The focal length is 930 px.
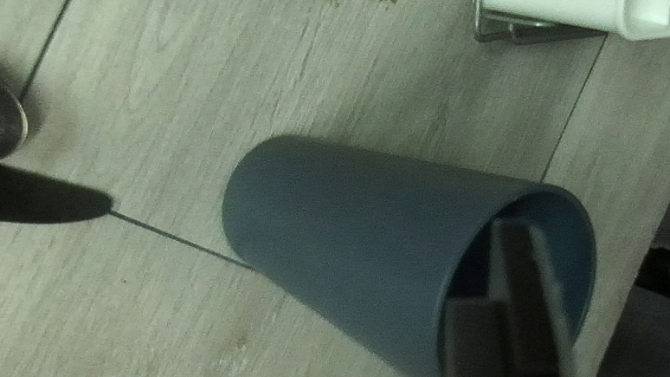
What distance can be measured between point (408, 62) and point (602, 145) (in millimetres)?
190

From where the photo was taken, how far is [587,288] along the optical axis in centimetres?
34.8

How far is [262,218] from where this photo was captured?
1.265ft

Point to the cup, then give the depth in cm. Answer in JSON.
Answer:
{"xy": [371, 228], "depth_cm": 32.4}

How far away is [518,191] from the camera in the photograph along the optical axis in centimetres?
31.0

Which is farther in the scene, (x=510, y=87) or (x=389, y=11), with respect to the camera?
(x=510, y=87)

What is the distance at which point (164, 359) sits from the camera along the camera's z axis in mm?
417

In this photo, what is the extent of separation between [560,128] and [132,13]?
287 millimetres

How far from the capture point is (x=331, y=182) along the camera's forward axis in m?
0.358

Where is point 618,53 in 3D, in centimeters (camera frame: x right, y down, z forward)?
(17.8, -8.5, 57.8)

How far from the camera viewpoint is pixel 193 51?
0.390 m

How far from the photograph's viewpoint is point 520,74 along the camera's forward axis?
1.711 feet

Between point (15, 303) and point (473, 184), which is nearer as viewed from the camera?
point (473, 184)

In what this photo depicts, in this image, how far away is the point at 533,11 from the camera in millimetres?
445

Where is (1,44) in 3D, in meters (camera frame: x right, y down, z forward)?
(-0.115, -0.049, 0.343)

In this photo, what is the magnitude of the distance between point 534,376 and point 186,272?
316 millimetres

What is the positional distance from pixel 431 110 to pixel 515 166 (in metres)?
0.084

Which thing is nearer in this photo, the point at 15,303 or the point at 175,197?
the point at 15,303
